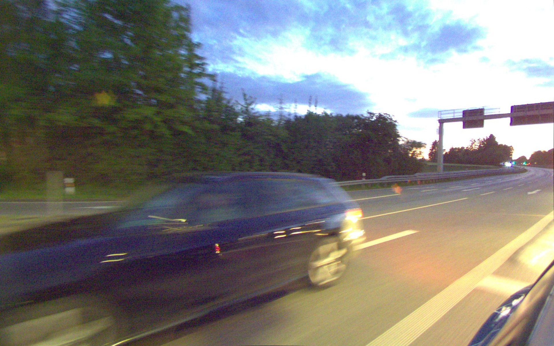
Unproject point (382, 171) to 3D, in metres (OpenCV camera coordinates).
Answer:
(12.16, 0.19, 31.98)

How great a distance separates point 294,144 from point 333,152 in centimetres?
441

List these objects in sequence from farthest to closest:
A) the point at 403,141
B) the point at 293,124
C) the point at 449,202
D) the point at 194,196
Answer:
the point at 403,141, the point at 293,124, the point at 449,202, the point at 194,196

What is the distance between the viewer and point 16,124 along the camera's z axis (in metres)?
16.8

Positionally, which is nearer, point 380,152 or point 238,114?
point 238,114

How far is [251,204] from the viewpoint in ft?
14.7

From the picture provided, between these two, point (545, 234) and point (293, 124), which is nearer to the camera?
point (545, 234)

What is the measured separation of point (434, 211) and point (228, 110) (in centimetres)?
1984

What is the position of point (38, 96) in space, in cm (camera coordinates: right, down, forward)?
(-1432, -429, 1746)

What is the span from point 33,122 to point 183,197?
2147cm

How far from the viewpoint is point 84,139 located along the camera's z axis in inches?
751

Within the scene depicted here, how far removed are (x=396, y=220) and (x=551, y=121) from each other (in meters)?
34.0

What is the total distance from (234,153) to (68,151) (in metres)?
10.8

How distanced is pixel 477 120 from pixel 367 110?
1419 centimetres

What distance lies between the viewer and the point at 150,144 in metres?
18.1

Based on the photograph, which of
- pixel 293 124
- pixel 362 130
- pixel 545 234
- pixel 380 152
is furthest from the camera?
pixel 380 152

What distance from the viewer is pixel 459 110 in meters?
35.0

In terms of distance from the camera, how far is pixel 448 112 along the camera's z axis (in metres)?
35.9

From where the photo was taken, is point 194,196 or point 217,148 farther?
point 217,148

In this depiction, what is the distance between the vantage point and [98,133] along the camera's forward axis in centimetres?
2012

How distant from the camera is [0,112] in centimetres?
1611

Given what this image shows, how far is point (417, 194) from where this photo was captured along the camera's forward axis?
55.6 ft

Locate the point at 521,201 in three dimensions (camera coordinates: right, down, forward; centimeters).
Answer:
(1114, 136, 1286)
